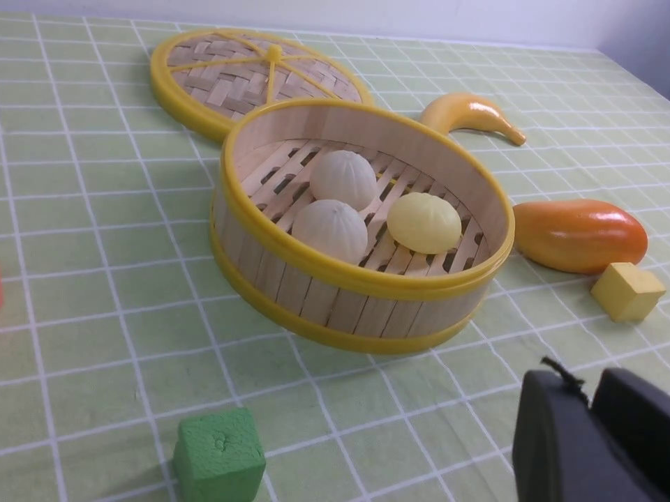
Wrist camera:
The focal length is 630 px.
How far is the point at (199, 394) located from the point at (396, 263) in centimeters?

16.7 centimeters

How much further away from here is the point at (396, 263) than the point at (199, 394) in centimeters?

9.4 centimeters

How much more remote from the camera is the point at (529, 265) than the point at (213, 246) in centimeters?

10.2 centimeters

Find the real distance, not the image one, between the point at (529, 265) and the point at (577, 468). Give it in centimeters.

47.0 centimeters

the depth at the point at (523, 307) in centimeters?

49.2 centimeters

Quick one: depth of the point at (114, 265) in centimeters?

40.6 centimeters

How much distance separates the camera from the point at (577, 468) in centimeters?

8.7 centimeters

